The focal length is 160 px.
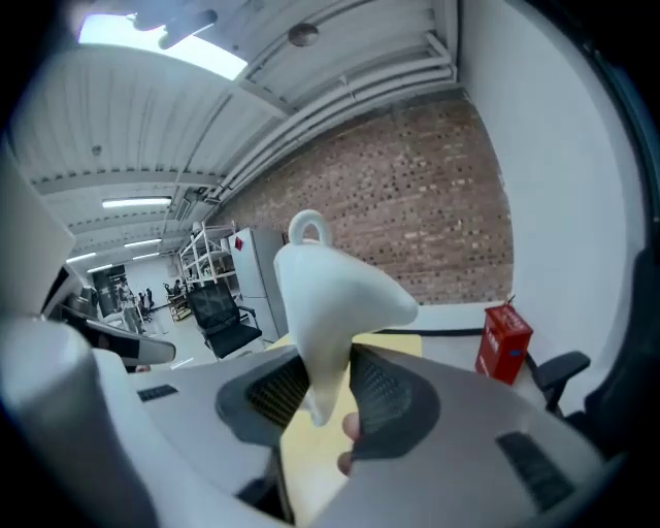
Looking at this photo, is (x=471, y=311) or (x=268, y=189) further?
(x=268, y=189)

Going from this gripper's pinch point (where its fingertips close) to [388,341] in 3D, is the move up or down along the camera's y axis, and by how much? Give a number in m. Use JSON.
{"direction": "down", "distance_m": 0.217}

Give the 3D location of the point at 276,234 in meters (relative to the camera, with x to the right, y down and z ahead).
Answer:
(-0.724, -0.427, 1.968)

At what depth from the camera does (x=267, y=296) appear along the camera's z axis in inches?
67.31

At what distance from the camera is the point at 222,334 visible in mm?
1301

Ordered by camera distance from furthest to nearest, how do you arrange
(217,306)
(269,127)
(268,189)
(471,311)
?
1. (268,189)
2. (269,127)
3. (217,306)
4. (471,311)

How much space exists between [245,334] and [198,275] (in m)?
3.117

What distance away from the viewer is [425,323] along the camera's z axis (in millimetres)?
1411

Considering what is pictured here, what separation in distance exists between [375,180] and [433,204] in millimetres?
596

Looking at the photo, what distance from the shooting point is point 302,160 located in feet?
5.622

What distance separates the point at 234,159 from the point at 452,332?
3688mm

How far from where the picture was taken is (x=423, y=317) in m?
1.422

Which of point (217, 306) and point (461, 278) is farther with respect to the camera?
point (217, 306)

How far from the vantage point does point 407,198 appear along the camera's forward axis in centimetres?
130.0

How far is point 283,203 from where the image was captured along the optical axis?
1997 mm

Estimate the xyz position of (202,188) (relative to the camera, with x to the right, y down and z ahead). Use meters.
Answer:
(-2.481, -1.516, 2.290)

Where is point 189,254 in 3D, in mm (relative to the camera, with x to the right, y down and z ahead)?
(-3950, -351, 3413)

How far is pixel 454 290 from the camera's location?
1.246m

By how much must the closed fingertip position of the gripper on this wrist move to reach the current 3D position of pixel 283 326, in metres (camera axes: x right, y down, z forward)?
(-0.612, 0.708, 1.756)

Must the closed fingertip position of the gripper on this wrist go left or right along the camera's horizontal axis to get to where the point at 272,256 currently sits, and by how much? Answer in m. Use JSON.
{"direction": "left", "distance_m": 0.727}

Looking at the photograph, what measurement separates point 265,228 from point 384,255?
1.784 meters

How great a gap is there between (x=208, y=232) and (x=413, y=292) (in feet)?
10.203

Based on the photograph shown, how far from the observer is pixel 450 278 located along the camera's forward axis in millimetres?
1251

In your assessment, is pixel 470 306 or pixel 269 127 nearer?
pixel 470 306

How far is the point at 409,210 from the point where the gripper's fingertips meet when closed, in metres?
1.531

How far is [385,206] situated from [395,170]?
1.210 feet

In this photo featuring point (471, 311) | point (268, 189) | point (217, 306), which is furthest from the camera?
point (268, 189)
